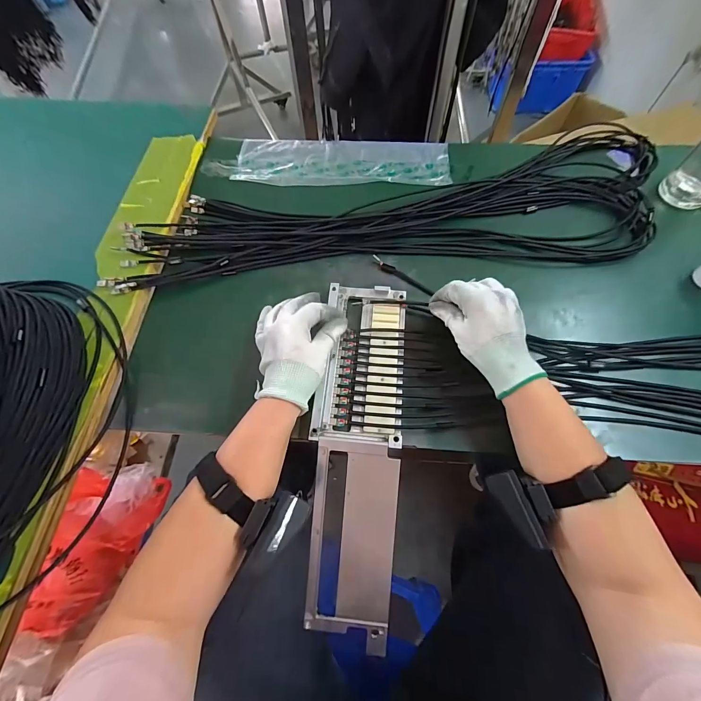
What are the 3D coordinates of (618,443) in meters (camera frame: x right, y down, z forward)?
(0.358, 0.125, 0.455)

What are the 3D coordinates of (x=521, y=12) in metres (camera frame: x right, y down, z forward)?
(0.403, -0.799, 0.804)

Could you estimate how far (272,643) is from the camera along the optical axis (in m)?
0.34

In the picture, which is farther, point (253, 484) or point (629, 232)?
point (629, 232)

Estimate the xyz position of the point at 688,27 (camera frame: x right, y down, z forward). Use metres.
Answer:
(1.362, -1.301, 1.373)

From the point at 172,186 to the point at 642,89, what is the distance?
2141 mm

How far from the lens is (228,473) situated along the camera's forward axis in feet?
1.01

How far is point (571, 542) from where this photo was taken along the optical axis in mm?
304

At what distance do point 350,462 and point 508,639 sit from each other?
0.22 meters

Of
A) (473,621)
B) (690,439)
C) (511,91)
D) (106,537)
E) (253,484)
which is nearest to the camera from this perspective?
(253,484)

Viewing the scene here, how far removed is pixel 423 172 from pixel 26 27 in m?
2.06

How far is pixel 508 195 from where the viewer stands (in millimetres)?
515

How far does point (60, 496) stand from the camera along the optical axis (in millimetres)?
348

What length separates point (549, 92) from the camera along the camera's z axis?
5.728ft

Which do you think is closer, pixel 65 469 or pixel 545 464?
pixel 545 464

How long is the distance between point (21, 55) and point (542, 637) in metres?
2.46

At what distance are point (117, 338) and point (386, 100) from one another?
639mm

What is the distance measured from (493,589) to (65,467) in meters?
0.46

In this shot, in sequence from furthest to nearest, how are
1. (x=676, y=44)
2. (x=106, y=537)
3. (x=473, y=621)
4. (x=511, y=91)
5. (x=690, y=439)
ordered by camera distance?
(x=676, y=44), (x=511, y=91), (x=106, y=537), (x=690, y=439), (x=473, y=621)

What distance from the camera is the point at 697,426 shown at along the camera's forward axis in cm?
37.4

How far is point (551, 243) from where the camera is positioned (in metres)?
0.50

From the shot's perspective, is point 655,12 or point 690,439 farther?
point 655,12

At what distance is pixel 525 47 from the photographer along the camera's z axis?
83.6 cm
